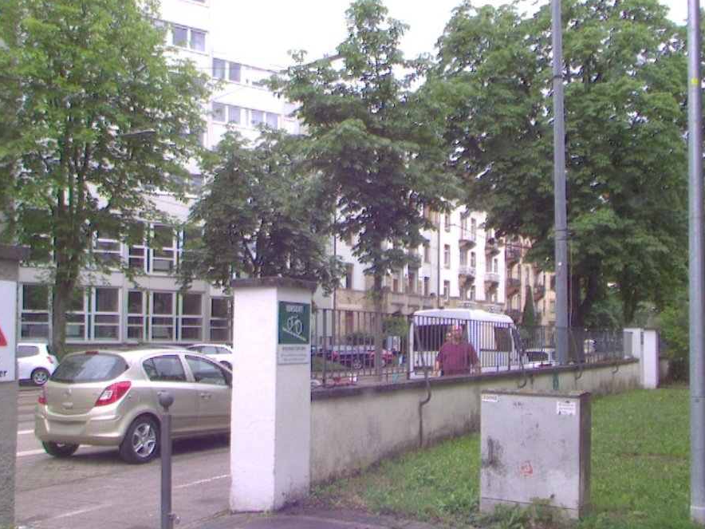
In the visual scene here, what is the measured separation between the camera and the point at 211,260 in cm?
3853

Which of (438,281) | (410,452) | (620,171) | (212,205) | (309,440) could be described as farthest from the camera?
(438,281)

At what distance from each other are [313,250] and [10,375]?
3543 cm

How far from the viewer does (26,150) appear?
25.6 m

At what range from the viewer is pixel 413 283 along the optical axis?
71.3 m

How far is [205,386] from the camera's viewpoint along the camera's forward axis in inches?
443

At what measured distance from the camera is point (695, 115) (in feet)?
18.6

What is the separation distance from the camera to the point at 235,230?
1481 inches

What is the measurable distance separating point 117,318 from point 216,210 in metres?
9.03

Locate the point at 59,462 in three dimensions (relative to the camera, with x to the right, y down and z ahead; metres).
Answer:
(-3.79, 2.46, 9.91)

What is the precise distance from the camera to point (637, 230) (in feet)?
87.7

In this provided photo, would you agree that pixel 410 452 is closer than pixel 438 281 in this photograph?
Yes

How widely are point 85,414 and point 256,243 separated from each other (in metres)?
33.4

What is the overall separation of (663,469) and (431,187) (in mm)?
11697

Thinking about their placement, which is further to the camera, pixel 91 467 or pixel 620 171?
pixel 620 171

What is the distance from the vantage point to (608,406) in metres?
15.6

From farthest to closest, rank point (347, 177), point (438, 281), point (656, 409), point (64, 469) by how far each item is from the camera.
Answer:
1. point (438, 281)
2. point (347, 177)
3. point (656, 409)
4. point (64, 469)

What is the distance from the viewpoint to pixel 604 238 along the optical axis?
93.2 feet

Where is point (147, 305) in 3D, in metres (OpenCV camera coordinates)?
(-11.61, 2.31, 44.23)

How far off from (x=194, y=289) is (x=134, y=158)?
16729 millimetres

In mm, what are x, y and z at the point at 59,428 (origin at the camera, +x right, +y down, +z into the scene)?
(-3743, 2020, 9827)

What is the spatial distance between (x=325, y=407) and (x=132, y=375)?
3966 millimetres

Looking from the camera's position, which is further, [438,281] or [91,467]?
[438,281]
